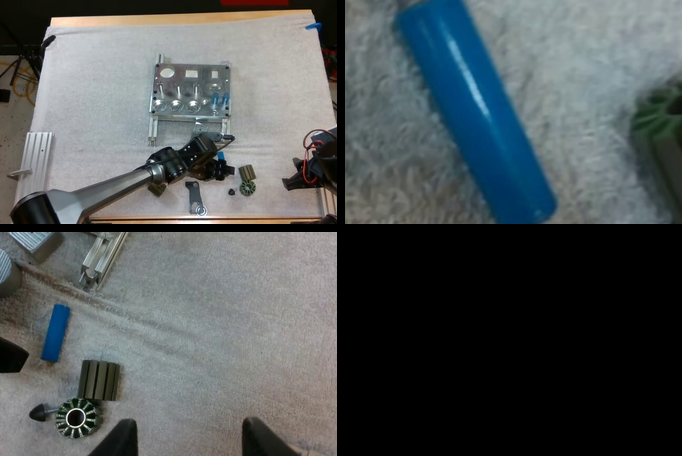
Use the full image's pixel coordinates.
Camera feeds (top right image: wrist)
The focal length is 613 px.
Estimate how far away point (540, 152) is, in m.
0.181
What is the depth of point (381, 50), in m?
0.156
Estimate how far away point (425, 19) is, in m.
0.147
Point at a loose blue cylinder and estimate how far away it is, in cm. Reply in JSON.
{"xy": [476, 123], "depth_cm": 15.5}
